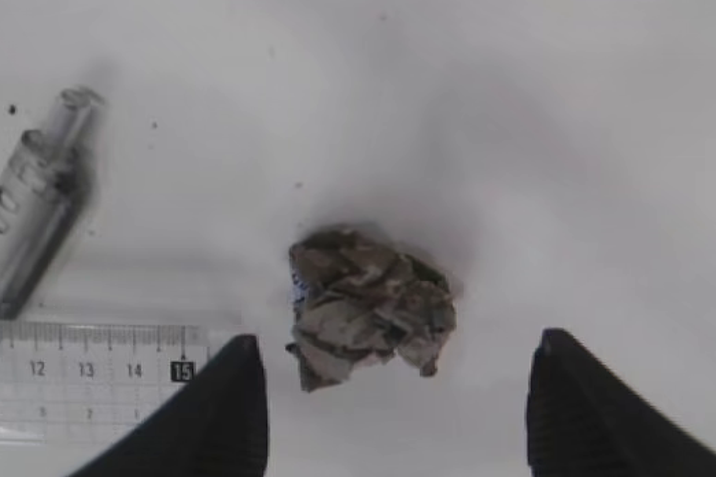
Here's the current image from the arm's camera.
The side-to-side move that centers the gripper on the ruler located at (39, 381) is 7.7 centimeters left.
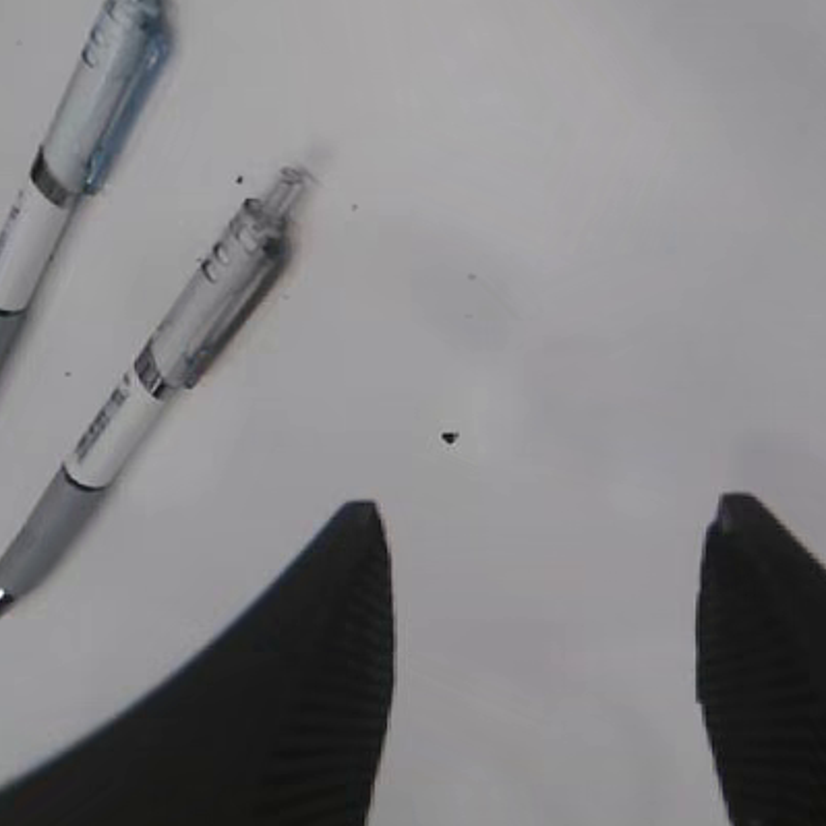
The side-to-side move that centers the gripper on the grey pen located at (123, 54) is 9.1 centimeters left.
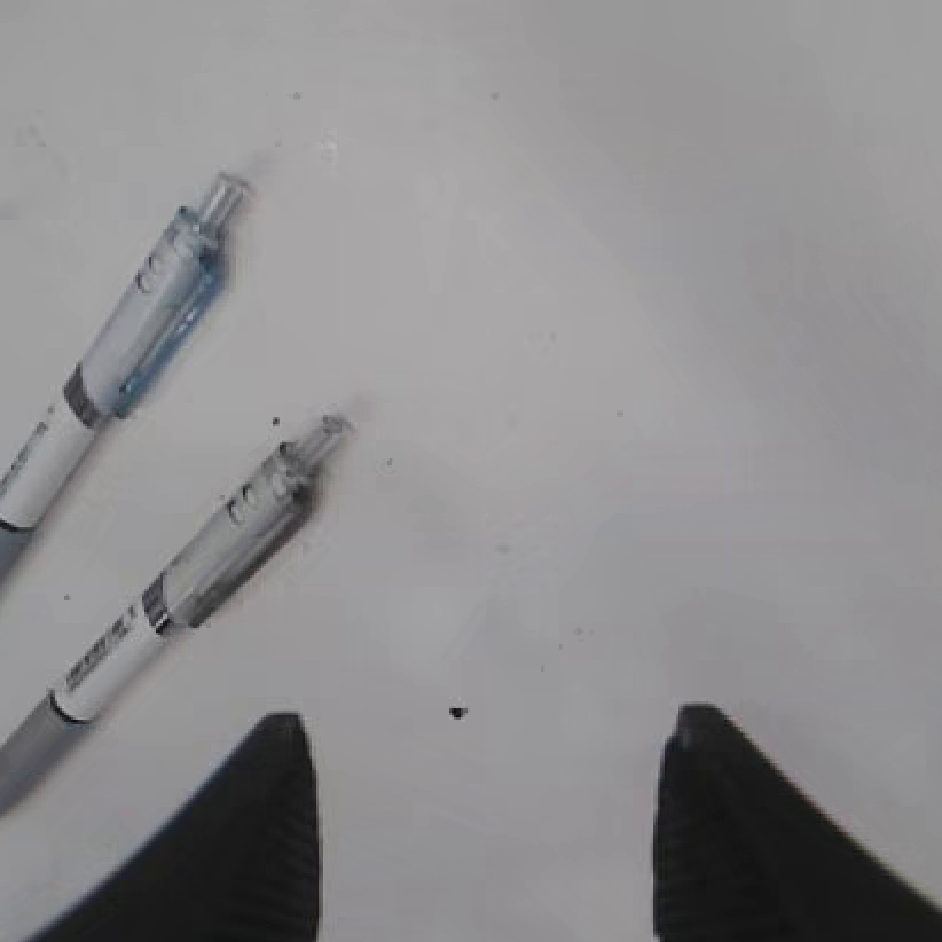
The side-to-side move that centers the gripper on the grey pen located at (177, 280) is 6.4 centimeters left.
